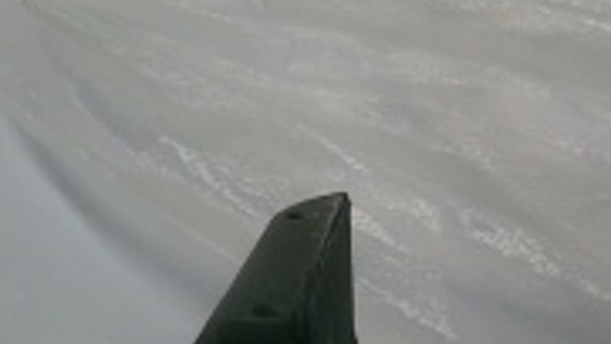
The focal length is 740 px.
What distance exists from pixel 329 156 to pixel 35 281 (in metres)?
0.083

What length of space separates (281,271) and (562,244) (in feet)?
0.277

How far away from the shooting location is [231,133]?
0.203 metres

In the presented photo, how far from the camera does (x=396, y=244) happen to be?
0.541 feet

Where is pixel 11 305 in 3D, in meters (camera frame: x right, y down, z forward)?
(-0.073, 0.034, 0.203)

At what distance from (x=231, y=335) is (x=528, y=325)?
0.087 metres

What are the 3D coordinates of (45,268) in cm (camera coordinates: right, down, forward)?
(-6.5, 2.5, 20.5)

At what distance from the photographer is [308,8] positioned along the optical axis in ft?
0.700

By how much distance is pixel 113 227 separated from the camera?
203 mm

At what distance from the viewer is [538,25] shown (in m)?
0.176

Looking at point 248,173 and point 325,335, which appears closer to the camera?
point 325,335

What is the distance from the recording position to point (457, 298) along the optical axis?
152 millimetres

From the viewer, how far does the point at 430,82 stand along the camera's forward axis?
0.601 ft

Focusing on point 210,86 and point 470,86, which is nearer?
point 470,86

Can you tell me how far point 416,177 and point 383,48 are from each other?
0.135 ft

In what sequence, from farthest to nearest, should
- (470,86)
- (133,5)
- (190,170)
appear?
1. (133,5)
2. (190,170)
3. (470,86)

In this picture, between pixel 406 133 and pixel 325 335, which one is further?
pixel 406 133

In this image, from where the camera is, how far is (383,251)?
0.166m

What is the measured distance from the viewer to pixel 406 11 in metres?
0.198

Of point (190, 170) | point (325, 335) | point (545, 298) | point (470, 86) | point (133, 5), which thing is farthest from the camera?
point (133, 5)

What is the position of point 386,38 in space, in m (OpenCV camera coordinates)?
(0.022, -0.035, 0.196)

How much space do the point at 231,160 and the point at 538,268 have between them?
0.087m

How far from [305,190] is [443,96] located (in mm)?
41
